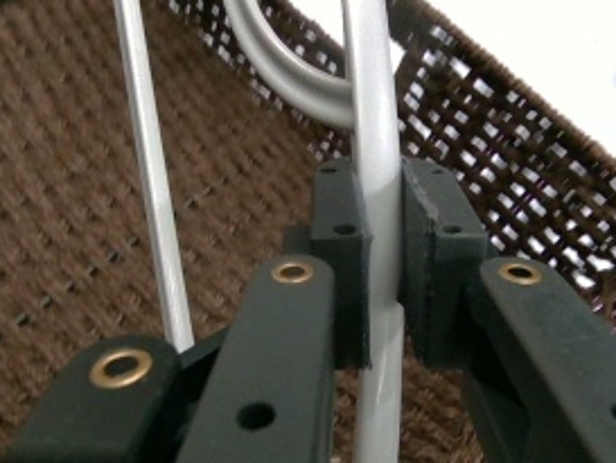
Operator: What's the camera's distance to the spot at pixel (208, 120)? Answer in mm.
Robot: About 300 millimetres.
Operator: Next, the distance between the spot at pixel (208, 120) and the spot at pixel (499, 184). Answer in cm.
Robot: Best guess: 17.1 centimetres.
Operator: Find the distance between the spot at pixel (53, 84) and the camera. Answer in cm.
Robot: The spot at pixel (53, 84) sits about 28.4 centimetres away.
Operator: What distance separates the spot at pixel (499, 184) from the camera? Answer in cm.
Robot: Depth: 23.9 centimetres.
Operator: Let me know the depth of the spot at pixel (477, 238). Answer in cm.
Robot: About 8.3 centimetres from the camera.
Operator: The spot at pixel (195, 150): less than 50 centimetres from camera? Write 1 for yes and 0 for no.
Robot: 1
